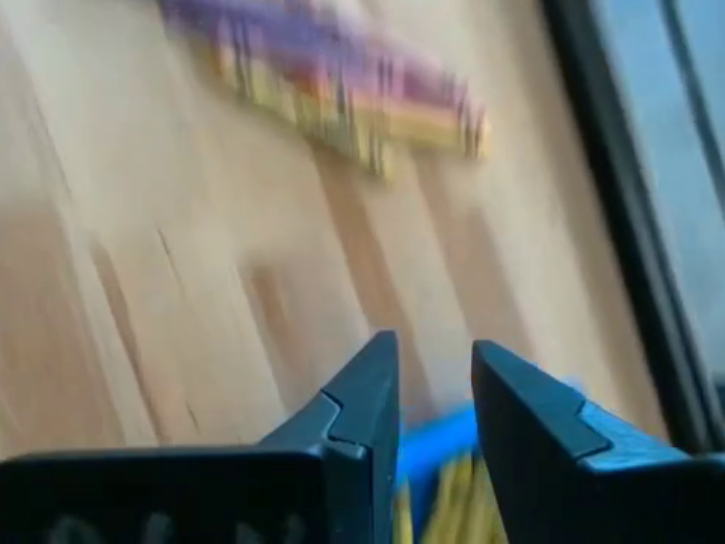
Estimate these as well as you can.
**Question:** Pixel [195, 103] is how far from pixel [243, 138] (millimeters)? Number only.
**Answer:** 22

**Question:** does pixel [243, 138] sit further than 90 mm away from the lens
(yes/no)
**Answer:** Yes.

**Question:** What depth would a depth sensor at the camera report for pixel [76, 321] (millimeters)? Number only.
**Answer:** 181

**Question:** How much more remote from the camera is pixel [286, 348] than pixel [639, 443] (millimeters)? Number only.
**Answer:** 140

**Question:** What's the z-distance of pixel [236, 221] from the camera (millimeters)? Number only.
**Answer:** 199

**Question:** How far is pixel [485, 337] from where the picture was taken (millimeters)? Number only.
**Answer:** 227

